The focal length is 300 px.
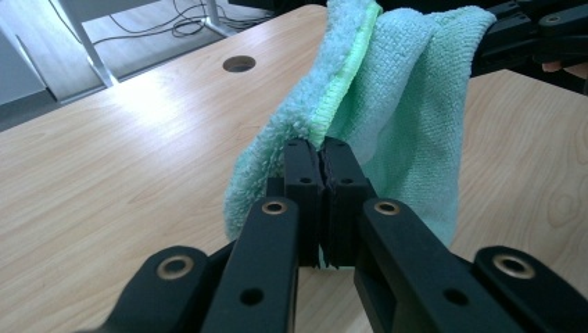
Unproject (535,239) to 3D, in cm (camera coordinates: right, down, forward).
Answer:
(20.0, 6.0, 24.7)

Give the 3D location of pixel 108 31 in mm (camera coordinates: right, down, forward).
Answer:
(-1214, -889, 1957)

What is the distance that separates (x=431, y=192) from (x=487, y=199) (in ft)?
0.543

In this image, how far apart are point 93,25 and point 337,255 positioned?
256.1 centimetres

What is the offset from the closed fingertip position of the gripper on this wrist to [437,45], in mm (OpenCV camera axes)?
(55, -46, 16)

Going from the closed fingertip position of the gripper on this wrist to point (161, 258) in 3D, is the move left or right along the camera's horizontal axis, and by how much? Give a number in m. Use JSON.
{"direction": "left", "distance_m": 0.032}

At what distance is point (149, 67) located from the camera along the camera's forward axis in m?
1.654

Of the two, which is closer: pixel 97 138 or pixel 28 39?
pixel 97 138

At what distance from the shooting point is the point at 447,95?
129mm

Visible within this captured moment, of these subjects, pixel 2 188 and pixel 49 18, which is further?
pixel 49 18

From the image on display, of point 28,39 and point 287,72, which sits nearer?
point 287,72

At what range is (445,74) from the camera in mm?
122

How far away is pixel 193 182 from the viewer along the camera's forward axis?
0.976ft

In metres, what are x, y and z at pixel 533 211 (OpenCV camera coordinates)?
(0.212, 0.040, 0.265)

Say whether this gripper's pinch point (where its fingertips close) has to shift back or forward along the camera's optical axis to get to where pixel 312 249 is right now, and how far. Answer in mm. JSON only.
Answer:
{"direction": "back", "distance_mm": 22}

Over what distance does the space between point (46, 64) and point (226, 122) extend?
6.308 ft

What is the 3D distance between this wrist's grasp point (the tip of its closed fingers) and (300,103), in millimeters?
21

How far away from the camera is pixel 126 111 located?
0.377 m

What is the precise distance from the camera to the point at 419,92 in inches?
5.75

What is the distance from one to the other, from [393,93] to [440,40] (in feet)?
0.091

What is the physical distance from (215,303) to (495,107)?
0.417 metres

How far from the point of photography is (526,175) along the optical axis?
0.292 m

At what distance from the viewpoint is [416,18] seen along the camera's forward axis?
12.5 centimetres

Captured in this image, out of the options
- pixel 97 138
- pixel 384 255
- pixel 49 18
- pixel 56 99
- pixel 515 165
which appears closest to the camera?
pixel 384 255

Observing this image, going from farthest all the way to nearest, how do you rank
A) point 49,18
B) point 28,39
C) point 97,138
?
point 49,18 > point 28,39 > point 97,138

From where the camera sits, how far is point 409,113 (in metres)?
0.152

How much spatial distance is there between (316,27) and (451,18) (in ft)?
1.432
